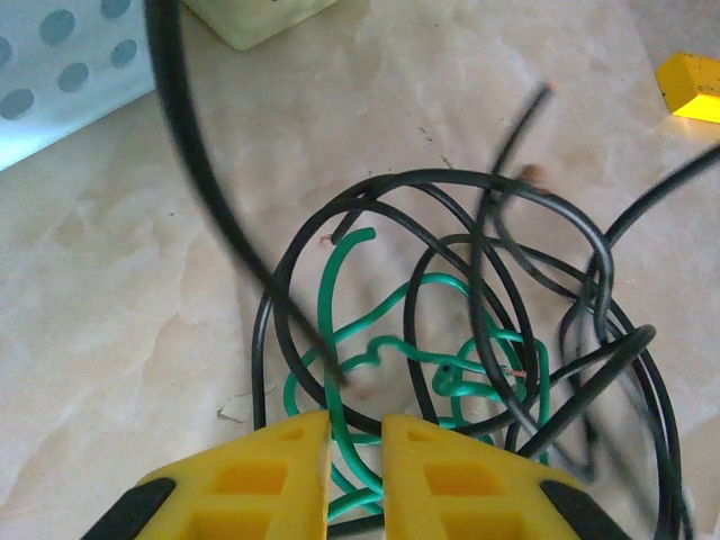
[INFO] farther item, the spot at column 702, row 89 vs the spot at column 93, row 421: the spot at column 702, row 89
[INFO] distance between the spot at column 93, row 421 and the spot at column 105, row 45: 9 cm
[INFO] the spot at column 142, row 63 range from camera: 12 cm
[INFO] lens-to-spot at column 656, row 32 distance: 25 cm
